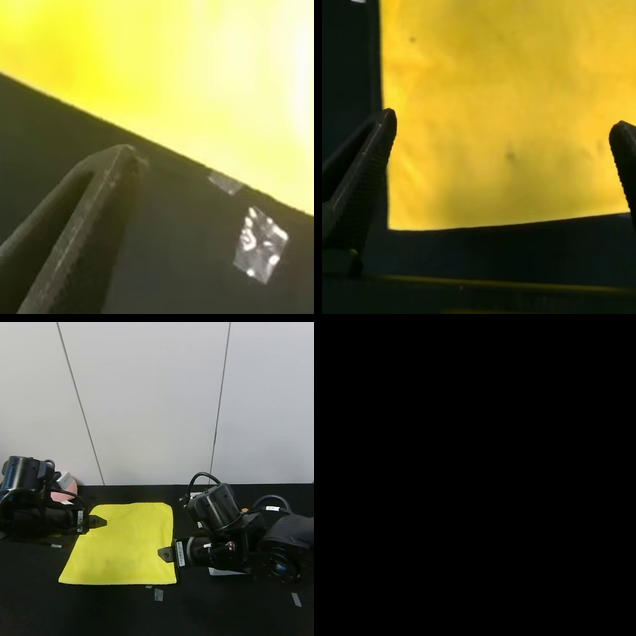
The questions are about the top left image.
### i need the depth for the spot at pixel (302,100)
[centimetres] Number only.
23.3

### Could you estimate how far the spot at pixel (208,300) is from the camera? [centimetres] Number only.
25.4

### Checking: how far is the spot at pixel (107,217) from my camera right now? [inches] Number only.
4.4

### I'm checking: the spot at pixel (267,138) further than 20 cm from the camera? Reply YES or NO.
YES

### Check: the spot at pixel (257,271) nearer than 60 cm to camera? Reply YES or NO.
YES

